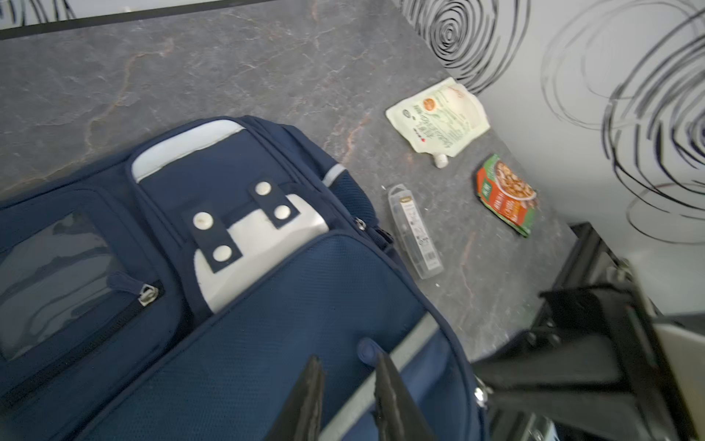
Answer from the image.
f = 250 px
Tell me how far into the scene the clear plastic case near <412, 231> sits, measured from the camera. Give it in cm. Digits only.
36.8
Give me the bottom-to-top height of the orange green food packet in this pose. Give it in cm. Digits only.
1.5
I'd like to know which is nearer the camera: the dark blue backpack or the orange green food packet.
dark blue backpack
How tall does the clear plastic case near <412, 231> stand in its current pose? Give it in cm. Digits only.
2.0
